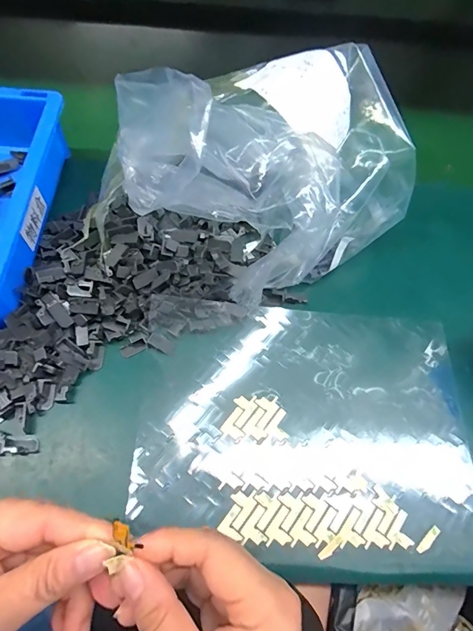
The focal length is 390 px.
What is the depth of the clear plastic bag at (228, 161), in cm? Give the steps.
Opposite edges: (100, 181), (414, 181)
Real span ≈ 24.8 cm
Span in pixels = 414 - 100 = 314 px
Distance from the camera = focal length × real span / span in pixels = 390 × 24.8 / 314 = 30.8 cm
